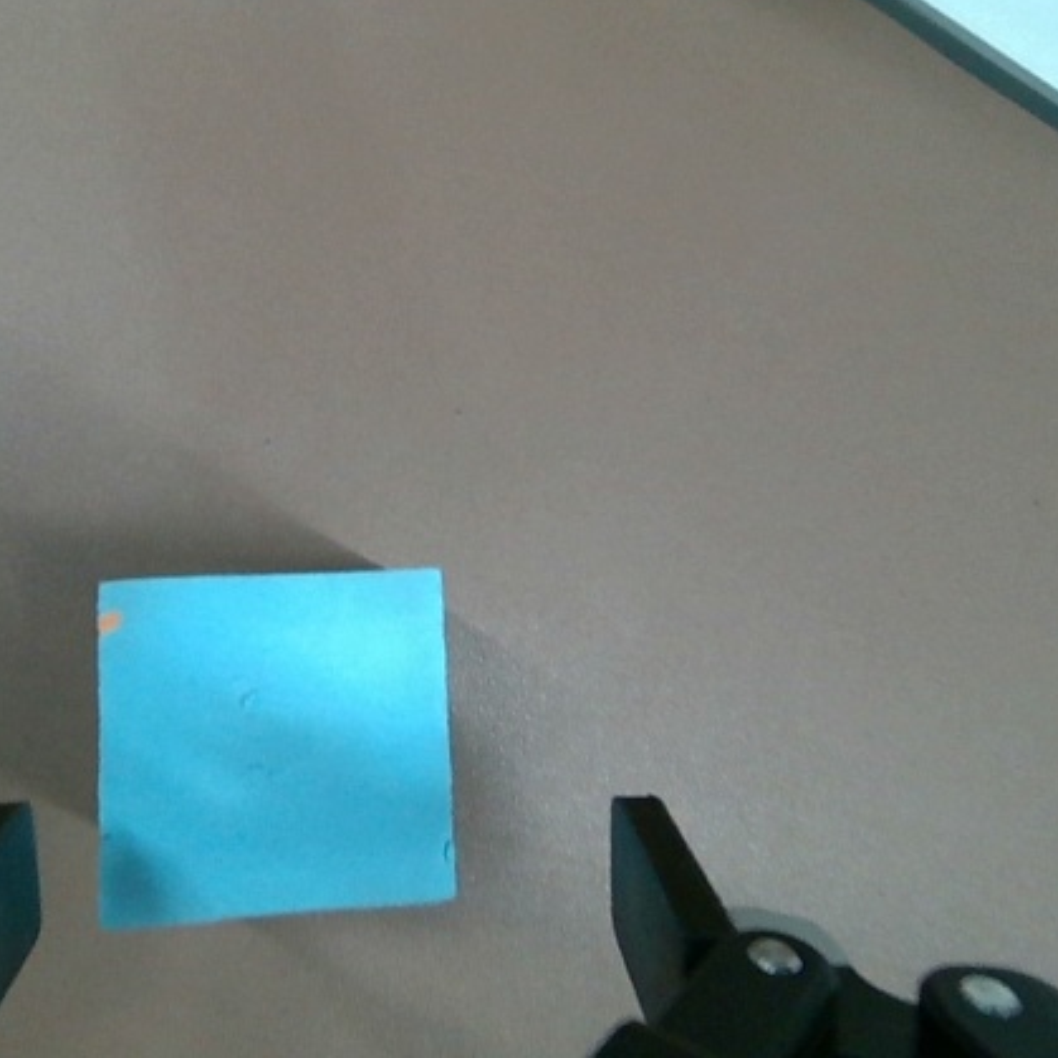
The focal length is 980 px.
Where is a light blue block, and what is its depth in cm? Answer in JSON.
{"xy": [273, 710], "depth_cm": 17.2}
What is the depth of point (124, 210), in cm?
24.2
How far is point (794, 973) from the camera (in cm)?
10.0
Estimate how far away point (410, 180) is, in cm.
25.1
